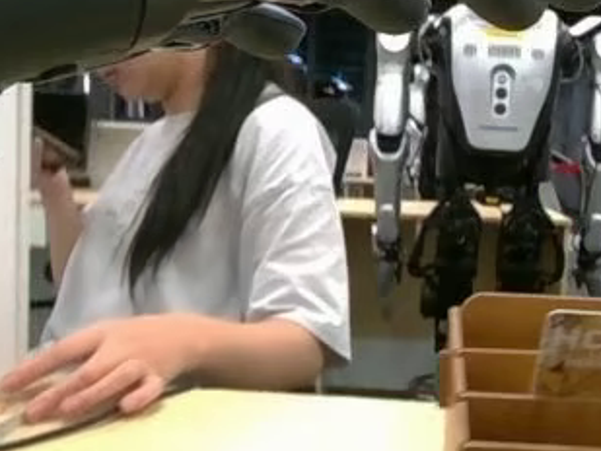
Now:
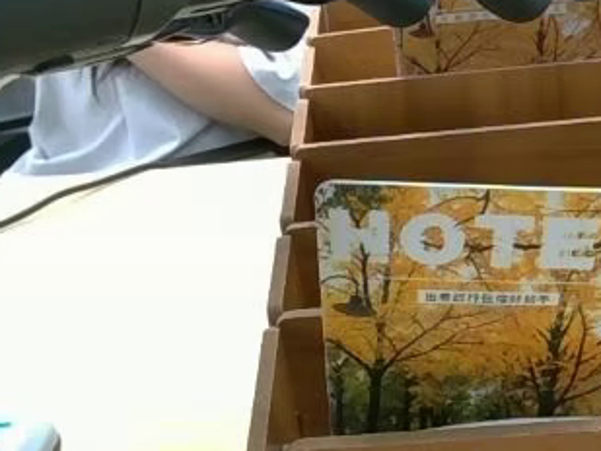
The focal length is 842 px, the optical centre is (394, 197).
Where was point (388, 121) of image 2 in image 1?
[520, 427]
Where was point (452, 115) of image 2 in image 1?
[567, 430]
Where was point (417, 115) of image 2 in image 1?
[542, 426]
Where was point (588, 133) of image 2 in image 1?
out of view
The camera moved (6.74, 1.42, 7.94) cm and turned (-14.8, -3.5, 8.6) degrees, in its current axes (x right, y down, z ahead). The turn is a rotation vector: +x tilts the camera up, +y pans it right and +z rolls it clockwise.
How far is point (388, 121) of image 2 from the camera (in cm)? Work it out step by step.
Match in image 1: (520, 427)
Lens distortion: small
With the camera's turn undone = (520, 427) rotated by (14.8, 3.5, -8.6) degrees = (585, 182)
Shift in x = 585 - 388 = 197 px
Pixels from centre = 585 - 394 = 191 px
Depth = (focal length × move right - pixels from centre × move ahead) / shift = (842 × 6.74 - 191 × 7.94) / 197 = (5675.08 - 1516.54) / 197 = 4158.54 / 197 = 21.1 cm
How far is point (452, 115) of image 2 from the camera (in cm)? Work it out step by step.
Match in image 1: (567, 430)
Lens distortion: small
With the camera's turn undone = (567, 430) rotated by (14.8, 3.5, -8.6) degrees = (631, 178)
Shift in x = 631 - 452 = 179 px
Pixels from centre = 631 - 394 = 237 px
Depth = (focal length × move right - pixels from centre × move ahead) / shift = (842 × 6.74 - 237 × 7.94) / 179 = (5675.08 - 1881.78) / 179 = 3793.3 / 179 = 21.2 cm
